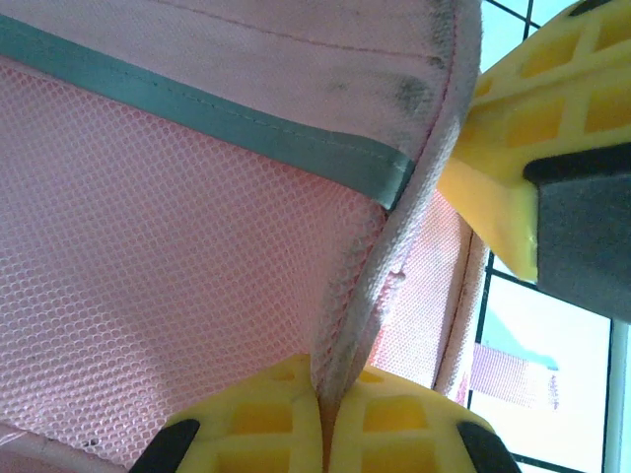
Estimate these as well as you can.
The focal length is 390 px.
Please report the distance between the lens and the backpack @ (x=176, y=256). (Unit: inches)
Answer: The camera is 4.0in from the backpack @ (x=176, y=256).
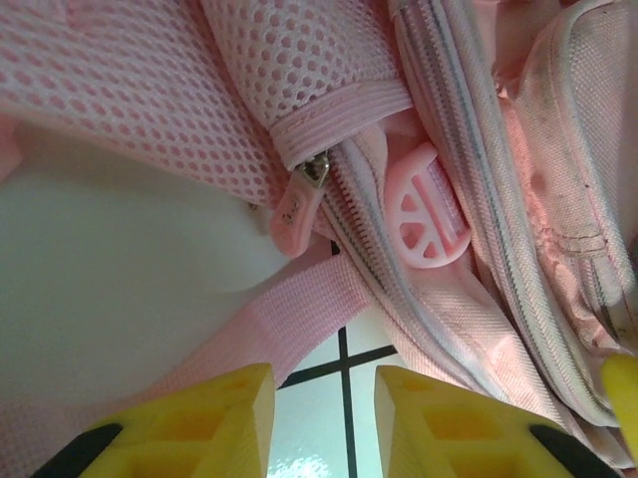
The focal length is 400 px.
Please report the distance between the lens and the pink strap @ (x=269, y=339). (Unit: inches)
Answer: The camera is 4.7in from the pink strap @ (x=269, y=339).
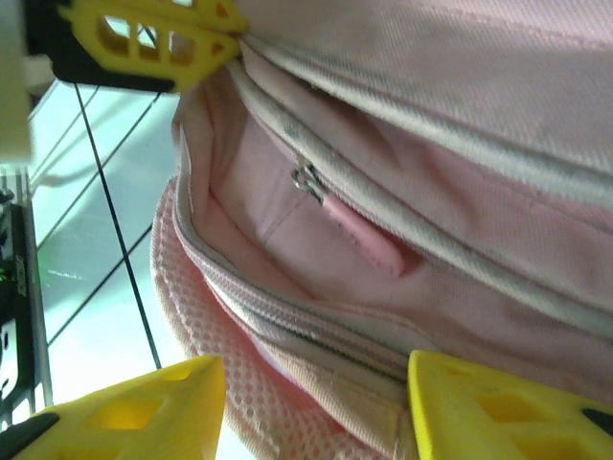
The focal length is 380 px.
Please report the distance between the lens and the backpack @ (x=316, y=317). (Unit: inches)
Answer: The camera is 4.2in from the backpack @ (x=316, y=317).
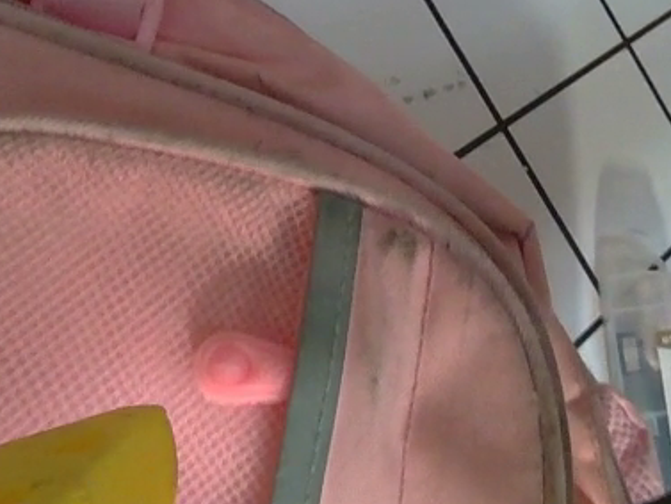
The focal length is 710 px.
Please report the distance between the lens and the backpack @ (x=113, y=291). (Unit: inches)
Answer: The camera is 6.3in from the backpack @ (x=113, y=291).
